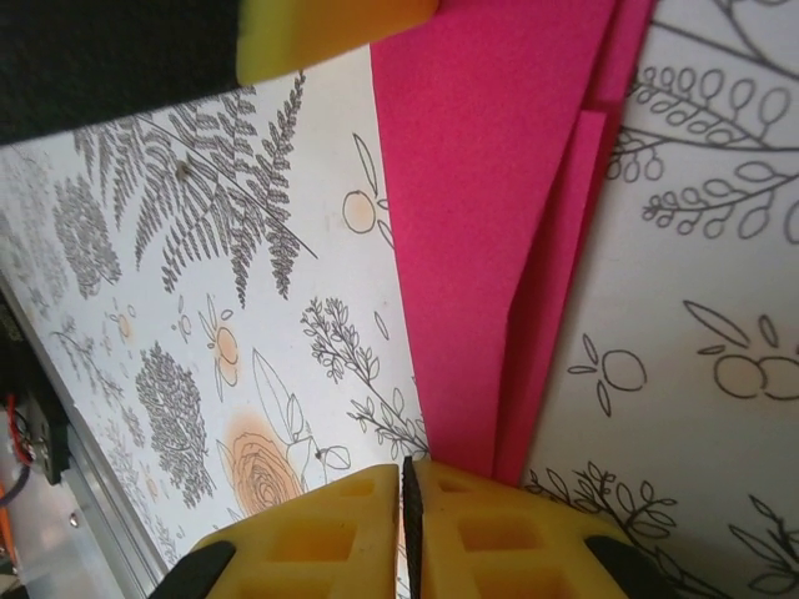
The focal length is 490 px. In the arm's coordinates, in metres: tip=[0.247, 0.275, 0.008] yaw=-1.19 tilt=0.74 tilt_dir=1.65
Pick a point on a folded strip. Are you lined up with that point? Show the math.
Folded strip: at (499, 187)
Where the gripper would land if lowered vertically: (415, 480)
Gap right in the picture: about 0.019 m
Gap up in the picture: about 0.055 m
Picture right, in the arm's axes = (cos(yaw), sin(yaw)) = (cos(-1.19), sin(-1.19)) = (0.372, -0.928)
Picture up, in the arm's axes = (-sin(yaw), cos(yaw)) = (0.928, 0.372)
Move = gap right * picture right + gap up * picture up = 0.019 * (0.372, -0.928) + 0.055 * (0.928, 0.372) = (0.058, 0.003) m
Target = tip + move = (0.247, 0.275) + (0.058, 0.003) = (0.305, 0.278) m
Length of the move = sqrt(0.058^2 + 0.003^2) = 0.058 m
Lined up (within 0.02 m)? 0.058 >= 0.02, so no
